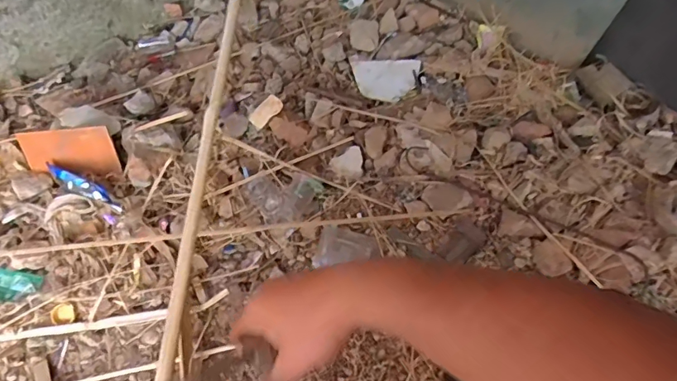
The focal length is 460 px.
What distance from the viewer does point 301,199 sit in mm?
938

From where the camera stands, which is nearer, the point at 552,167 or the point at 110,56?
the point at 552,167

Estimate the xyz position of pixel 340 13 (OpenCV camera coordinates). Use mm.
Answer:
(6, -477, 1255)

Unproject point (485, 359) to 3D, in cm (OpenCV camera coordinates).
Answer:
(9.8, 11.3, 31.1)

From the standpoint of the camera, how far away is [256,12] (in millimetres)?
1255

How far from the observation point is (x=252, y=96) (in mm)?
1101

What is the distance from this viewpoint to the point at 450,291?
315mm

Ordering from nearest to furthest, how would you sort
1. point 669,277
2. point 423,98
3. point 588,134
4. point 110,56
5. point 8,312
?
point 669,277 < point 8,312 < point 588,134 < point 423,98 < point 110,56

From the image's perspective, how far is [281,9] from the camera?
4.154 ft

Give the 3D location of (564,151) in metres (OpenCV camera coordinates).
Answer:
(0.435, -0.074, 0.893)

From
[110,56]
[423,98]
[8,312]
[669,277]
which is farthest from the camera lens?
[110,56]

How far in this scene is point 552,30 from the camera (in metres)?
1.07

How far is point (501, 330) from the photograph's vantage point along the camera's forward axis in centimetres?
30.1

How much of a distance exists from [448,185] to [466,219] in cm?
8.0

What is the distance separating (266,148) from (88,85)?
0.52m

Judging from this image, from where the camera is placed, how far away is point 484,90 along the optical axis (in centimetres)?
107.6

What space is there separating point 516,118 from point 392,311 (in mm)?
772

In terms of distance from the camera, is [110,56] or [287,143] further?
[110,56]

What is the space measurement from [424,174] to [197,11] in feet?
2.60

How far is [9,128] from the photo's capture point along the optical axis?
1088 millimetres

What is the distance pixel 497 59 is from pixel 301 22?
0.51 m

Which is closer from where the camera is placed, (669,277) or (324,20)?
(669,277)

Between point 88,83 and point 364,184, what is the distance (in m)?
0.76
